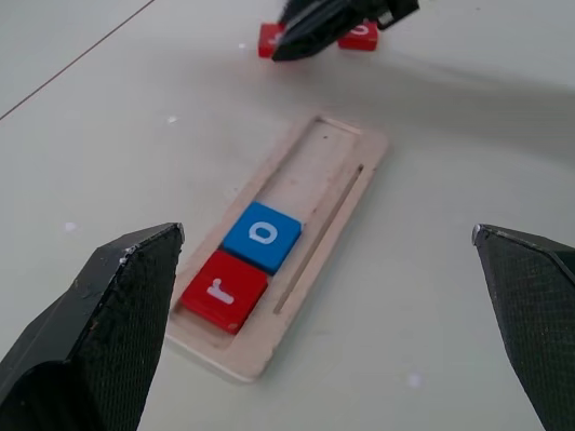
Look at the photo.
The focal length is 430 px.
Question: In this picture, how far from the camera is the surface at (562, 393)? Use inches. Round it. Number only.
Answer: 3

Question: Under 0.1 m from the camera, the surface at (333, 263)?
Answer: nope

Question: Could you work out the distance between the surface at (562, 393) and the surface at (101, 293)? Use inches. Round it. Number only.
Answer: 3

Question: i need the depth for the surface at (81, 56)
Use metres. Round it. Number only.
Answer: 0.30

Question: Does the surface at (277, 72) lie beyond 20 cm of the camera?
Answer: yep

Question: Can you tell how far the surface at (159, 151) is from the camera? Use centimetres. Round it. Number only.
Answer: 26

